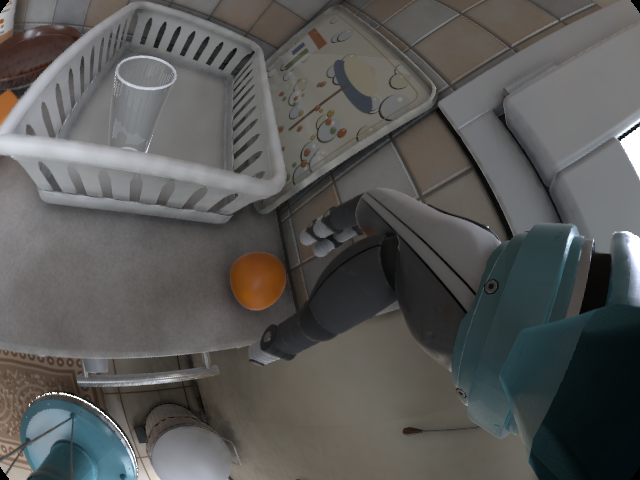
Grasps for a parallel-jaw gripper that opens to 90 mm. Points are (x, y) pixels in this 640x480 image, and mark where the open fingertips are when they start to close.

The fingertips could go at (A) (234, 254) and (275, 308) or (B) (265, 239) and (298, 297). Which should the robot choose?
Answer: A

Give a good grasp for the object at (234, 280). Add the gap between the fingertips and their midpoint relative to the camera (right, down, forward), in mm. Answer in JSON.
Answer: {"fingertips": [[238, 248], [274, 312]], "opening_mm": 90, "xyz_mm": [-78, 50, 278]}

